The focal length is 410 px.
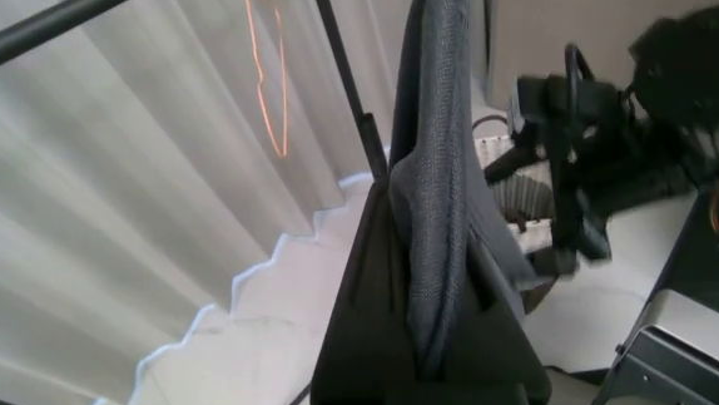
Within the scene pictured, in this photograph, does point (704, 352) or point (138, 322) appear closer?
point (704, 352)

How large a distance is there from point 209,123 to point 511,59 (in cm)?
120.6

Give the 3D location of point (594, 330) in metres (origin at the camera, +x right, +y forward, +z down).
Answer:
(0.655, 1.118, 0.357)

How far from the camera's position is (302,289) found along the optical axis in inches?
57.03

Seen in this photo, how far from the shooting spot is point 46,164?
944mm

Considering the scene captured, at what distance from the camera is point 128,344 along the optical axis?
132.8cm

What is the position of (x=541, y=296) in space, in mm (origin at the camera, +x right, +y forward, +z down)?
(506, 1120, 261)

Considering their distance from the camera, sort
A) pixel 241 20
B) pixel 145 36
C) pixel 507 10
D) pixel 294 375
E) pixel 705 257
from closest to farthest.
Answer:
pixel 705 257, pixel 145 36, pixel 241 20, pixel 294 375, pixel 507 10

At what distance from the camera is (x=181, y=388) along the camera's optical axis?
4.329 ft

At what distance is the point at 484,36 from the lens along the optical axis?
1.722 m

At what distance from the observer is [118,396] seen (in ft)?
4.269

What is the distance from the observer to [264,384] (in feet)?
4.125

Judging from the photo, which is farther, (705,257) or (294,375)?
(294,375)

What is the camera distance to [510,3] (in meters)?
1.507

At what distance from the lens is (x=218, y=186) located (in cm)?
127.9

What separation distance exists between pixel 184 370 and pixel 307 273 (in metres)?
0.503

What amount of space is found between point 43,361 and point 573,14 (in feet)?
6.360

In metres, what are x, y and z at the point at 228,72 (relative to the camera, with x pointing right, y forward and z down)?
(-0.362, 1.133, -0.362)

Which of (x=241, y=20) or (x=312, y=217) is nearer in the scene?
(x=241, y=20)

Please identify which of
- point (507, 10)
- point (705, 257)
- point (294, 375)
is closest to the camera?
point (705, 257)

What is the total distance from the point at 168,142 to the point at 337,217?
70.3 centimetres

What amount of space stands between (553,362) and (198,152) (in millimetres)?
1149

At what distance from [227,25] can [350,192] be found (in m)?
0.805
